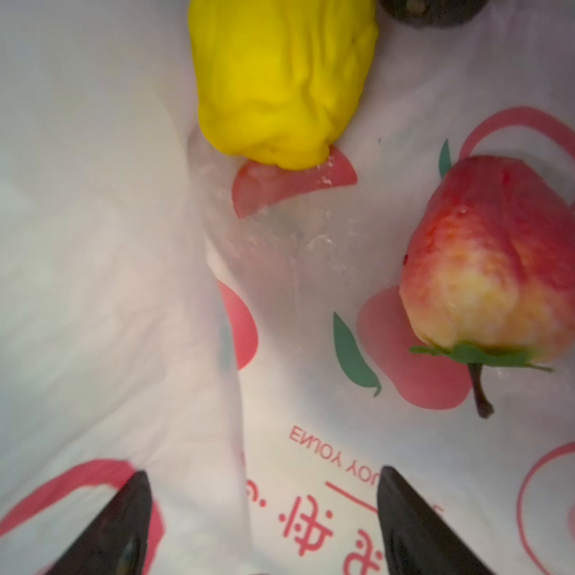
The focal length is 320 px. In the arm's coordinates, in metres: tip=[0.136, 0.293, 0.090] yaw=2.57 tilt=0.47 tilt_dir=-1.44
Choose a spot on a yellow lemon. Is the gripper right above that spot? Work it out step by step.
Yellow lemon: pixel (284, 79)
Spot straight below the gripper: (302, 381)
Gap right in the picture ~ 0.001 m
Gap up in the picture ~ 0.116 m
Picture right, in the arm's axes = (cos(yaw), sin(yaw)) = (cos(2.57), sin(2.57)) = (-0.841, 0.541)
Picture up, in the arm's axes = (-sin(yaw), cos(yaw)) = (-0.541, -0.841)
Move = gap right * picture right + gap up * picture up = 0.001 * (-0.841, 0.541) + 0.116 * (-0.541, -0.841) = (-0.064, -0.097) m
Goal = tip + move = (0.136, 0.293) + (-0.064, -0.097) = (0.072, 0.196) m
Distance to move = sqrt((-0.064)**2 + (-0.097)**2) = 0.116 m
Lined up (within 0.02 m)? 0.116 >= 0.02, so no
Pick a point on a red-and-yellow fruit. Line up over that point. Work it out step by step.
Red-and-yellow fruit: pixel (498, 263)
Spot straight below the gripper: (302, 381)
Gap right in the picture ~ 0.071 m
Gap up in the picture ~ 0.058 m
Picture right, in the arm's axes = (cos(yaw), sin(yaw)) = (cos(2.57), sin(2.57)) = (-0.841, 0.541)
Picture up, in the arm's axes = (-sin(yaw), cos(yaw)) = (-0.541, -0.841)
Move = gap right * picture right + gap up * picture up = 0.071 * (-0.841, 0.541) + 0.058 * (-0.541, -0.841) = (-0.091, -0.010) m
Goal = tip + move = (0.136, 0.293) + (-0.091, -0.010) = (0.045, 0.283) m
Distance to move = sqrt((-0.091)**2 + (-0.010)**2) = 0.092 m
Lined up to begin with (within 0.02 m)? 0.092 >= 0.02, so no
